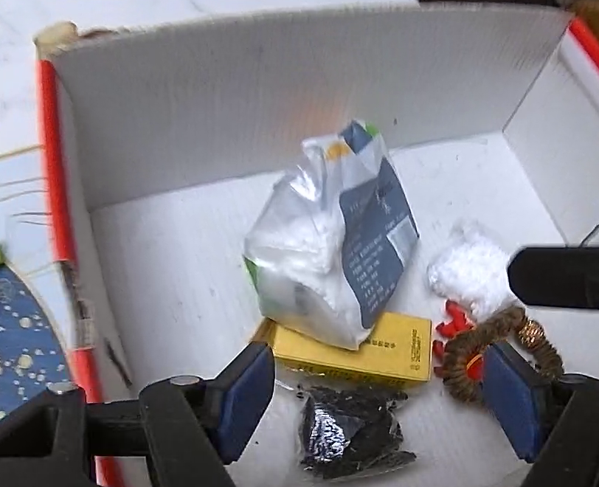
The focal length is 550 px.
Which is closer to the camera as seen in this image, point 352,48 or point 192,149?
point 352,48

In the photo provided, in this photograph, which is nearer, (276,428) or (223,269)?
(276,428)

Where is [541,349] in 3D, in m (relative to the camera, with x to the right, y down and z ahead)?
(0.127, 0.058, 0.272)

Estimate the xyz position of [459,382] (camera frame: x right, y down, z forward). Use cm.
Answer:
(7.3, 6.5, 24.3)

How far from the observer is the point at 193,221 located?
29.2cm

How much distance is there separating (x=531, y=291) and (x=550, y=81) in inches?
8.26

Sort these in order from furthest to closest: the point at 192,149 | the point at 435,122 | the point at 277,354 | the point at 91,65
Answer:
1. the point at 435,122
2. the point at 192,149
3. the point at 277,354
4. the point at 91,65

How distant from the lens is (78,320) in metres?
0.156

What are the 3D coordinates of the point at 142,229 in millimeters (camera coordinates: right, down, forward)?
(-83, -7, 285)

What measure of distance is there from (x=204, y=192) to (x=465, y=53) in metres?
0.162

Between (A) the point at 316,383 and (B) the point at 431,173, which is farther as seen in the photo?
(B) the point at 431,173

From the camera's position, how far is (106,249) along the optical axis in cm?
27.5

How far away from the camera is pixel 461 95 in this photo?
0.310 metres

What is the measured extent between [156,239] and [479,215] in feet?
0.619

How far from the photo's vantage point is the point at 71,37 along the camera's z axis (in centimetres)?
33.1

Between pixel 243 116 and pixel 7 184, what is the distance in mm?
146

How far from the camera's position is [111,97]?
0.734 feet

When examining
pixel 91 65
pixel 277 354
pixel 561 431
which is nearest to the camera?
pixel 561 431

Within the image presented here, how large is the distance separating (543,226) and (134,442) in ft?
0.992

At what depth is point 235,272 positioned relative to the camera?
11.09 inches

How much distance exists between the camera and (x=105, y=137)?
0.798 ft

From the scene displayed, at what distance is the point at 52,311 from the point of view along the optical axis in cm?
25.7

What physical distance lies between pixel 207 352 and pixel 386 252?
0.317 ft
